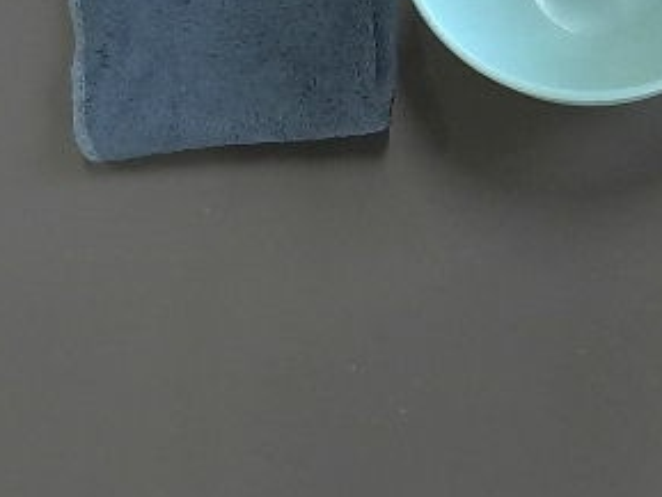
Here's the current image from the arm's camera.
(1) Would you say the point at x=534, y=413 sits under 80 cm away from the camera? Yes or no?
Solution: yes
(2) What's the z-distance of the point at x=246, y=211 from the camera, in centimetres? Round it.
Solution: 41 cm
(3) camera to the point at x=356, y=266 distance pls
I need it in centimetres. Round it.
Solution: 40 cm
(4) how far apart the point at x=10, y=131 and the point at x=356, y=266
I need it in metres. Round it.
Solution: 0.16 m
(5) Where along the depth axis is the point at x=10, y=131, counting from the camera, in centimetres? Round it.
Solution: 44 cm
